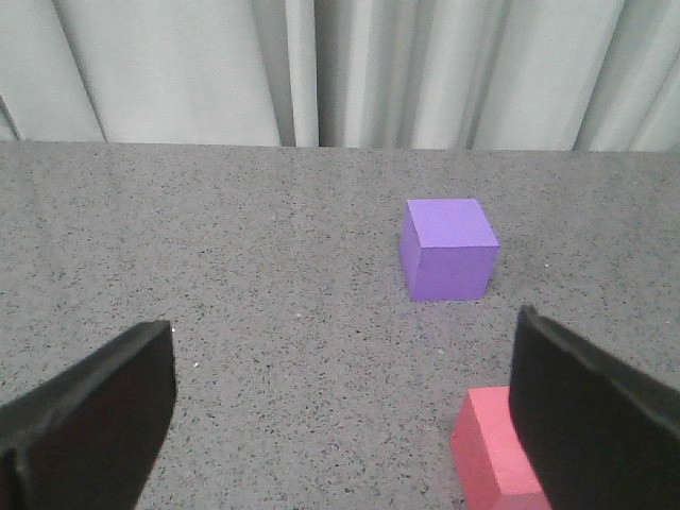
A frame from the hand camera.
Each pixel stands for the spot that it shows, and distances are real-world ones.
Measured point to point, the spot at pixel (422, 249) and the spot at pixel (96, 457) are thirteen inches apart.
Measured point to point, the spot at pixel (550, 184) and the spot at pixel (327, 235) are ten inches apart.
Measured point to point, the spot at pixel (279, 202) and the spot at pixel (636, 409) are eighteen inches apart.
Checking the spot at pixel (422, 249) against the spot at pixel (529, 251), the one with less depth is the spot at pixel (422, 249).
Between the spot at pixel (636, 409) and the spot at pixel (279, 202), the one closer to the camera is the spot at pixel (636, 409).
